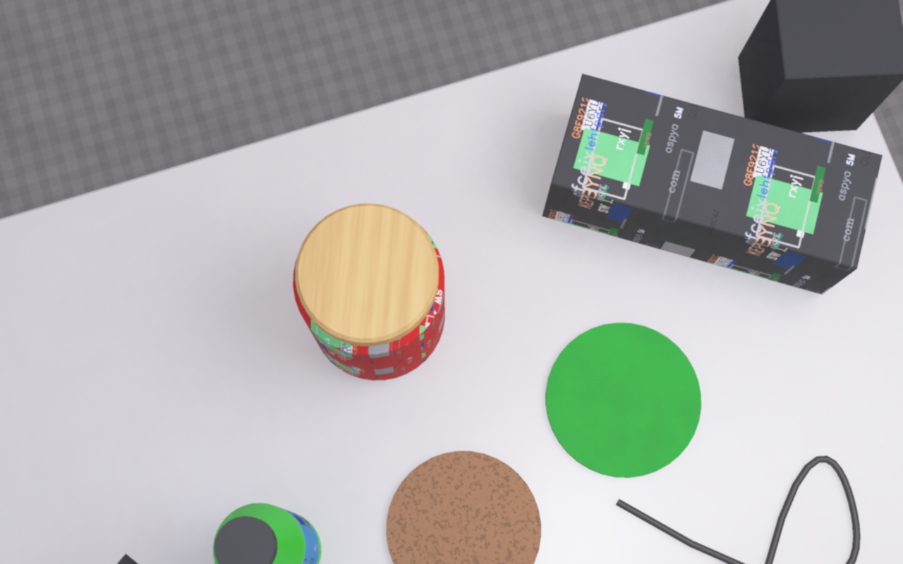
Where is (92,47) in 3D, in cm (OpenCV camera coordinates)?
(-50.2, -32.8, 174.3)

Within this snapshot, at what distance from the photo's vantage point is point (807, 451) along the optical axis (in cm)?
78.1

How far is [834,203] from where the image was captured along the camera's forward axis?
2.435 feet

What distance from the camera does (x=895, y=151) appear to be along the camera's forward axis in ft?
5.619

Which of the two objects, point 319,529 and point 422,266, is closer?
point 422,266

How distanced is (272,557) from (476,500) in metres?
0.181

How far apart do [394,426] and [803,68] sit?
329mm

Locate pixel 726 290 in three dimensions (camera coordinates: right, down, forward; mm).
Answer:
(177, 5, 804)

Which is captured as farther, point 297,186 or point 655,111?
point 297,186

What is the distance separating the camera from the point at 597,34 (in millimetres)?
1750

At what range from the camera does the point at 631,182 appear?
745 millimetres

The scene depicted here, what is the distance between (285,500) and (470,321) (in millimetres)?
162

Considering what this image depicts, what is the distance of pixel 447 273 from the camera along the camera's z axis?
806 mm

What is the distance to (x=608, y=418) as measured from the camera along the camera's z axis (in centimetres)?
78.1

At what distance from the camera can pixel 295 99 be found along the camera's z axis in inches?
67.98

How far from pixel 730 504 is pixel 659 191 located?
200 mm
